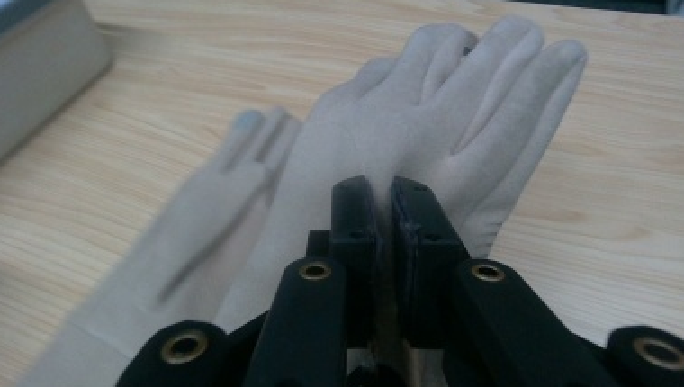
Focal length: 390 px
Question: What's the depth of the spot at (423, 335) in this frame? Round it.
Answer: 0.08 metres

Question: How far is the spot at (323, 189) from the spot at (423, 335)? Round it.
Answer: 0.05 metres

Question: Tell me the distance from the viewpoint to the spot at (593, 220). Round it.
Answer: 0.23 metres

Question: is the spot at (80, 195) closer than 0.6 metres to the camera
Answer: yes

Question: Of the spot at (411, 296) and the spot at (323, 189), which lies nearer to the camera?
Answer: the spot at (411, 296)

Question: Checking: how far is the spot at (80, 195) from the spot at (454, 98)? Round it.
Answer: 0.27 metres

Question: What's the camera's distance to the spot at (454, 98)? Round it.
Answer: 0.14 metres

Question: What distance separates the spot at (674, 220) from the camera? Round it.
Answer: 0.23 metres

